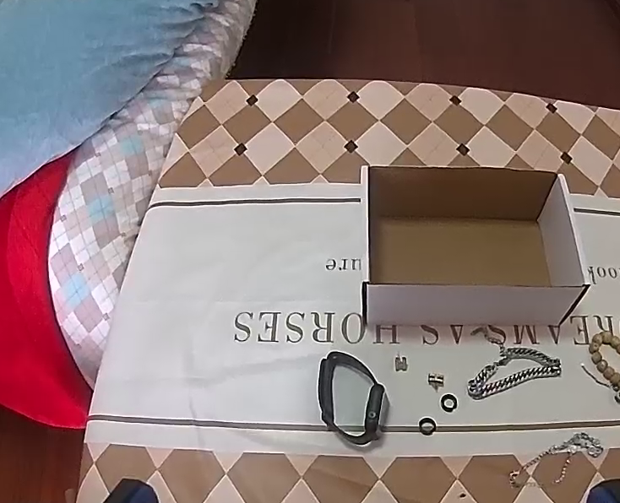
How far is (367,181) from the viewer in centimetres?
43.1

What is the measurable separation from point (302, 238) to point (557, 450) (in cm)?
29.7

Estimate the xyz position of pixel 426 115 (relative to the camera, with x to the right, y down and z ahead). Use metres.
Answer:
(0.130, -0.160, 0.574)

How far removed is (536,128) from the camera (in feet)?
1.82

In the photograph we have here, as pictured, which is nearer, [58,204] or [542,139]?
[58,204]

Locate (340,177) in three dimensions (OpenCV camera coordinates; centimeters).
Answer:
(3.1, -7.6, 53.2)

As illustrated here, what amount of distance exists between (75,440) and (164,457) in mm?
603

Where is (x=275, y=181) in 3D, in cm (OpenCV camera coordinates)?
(-3.6, -7.4, 53.7)

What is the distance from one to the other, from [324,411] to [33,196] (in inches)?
14.37

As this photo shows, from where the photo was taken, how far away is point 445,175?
0.45 meters

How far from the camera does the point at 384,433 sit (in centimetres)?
38.4

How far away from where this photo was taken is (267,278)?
47.2 centimetres

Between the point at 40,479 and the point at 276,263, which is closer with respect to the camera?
the point at 276,263

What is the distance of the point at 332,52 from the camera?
54.43 inches

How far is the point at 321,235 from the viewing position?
493mm

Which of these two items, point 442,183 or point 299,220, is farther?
point 299,220

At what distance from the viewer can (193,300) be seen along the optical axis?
467 mm

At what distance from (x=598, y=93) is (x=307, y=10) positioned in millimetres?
902

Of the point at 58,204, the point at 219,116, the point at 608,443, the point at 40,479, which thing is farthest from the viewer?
the point at 40,479

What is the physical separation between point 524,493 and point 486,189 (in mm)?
269

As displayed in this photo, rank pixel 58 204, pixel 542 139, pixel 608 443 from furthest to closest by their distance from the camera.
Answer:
pixel 542 139, pixel 58 204, pixel 608 443

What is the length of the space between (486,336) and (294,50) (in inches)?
46.92

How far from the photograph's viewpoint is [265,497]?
0.36 m
